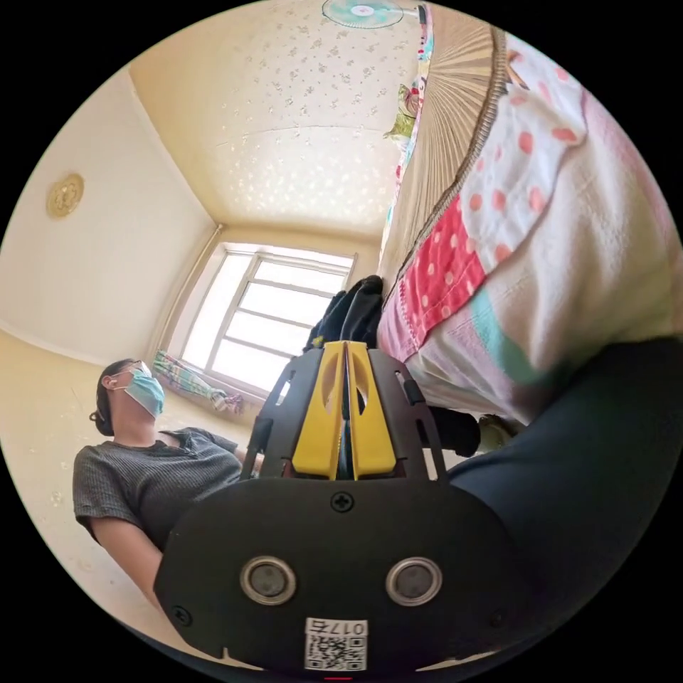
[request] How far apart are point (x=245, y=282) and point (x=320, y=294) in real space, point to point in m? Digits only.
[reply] 1.08
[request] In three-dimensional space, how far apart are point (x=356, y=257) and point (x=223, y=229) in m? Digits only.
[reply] 2.16
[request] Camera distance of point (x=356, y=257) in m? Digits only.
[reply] 2.27
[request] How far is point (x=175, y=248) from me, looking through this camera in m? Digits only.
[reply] 1.88
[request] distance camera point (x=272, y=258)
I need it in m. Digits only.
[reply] 2.55
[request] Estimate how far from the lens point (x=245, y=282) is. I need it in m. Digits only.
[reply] 2.47
